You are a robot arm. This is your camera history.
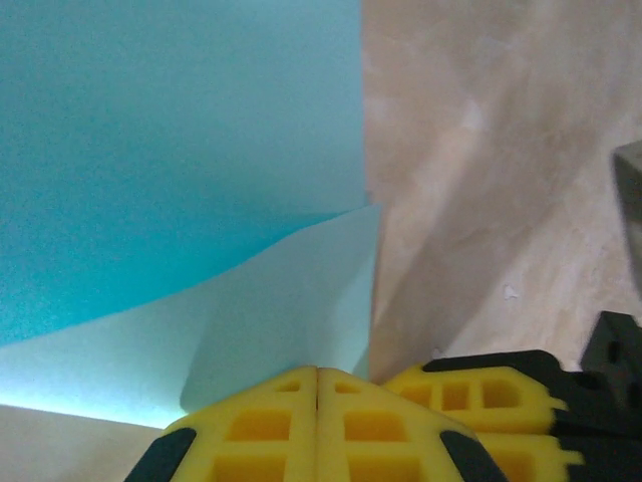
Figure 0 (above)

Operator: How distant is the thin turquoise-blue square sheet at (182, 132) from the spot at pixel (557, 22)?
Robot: It comes to 152 mm.
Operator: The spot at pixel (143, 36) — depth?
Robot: Looks like 66 mm.
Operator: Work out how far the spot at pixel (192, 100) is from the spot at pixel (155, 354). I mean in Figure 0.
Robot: Just about 47 mm.
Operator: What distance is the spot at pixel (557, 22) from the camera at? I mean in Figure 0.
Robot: Somewhere near 148 mm.
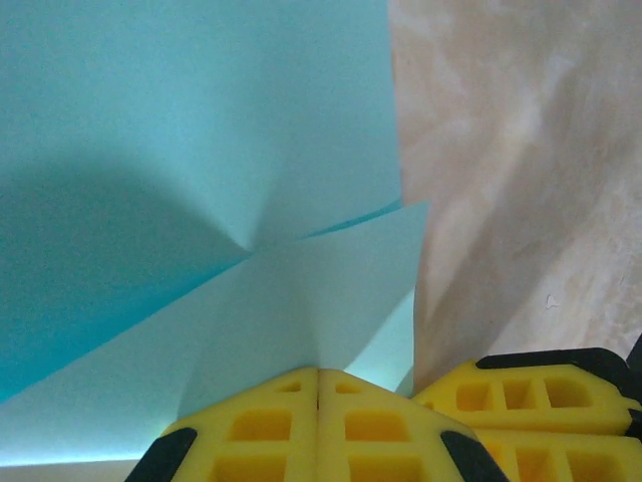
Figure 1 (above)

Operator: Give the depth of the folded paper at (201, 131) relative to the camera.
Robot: Roughly 61 mm.
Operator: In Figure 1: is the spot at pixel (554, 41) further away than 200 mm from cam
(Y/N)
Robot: N
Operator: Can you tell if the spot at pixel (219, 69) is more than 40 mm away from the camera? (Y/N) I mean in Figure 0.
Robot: Y
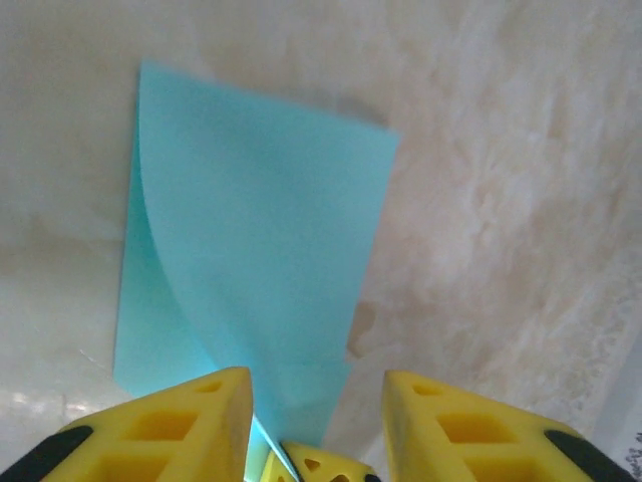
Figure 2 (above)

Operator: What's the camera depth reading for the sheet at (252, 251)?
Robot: I'd say 141 mm.
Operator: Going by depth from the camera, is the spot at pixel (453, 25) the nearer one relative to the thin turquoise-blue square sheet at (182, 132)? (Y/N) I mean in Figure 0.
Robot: N
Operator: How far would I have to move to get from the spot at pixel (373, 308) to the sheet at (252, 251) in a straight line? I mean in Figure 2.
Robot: Estimated: 77 mm.
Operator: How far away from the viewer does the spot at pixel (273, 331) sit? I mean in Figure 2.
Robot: 157 mm.
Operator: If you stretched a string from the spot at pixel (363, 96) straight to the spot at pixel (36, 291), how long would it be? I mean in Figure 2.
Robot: Around 127 mm, point to point.
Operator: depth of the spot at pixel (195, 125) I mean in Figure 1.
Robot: Around 60 mm.
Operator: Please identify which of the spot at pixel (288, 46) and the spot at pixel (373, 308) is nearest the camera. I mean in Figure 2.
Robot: The spot at pixel (288, 46).
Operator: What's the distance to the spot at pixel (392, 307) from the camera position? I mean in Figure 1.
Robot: I'd say 104 mm.
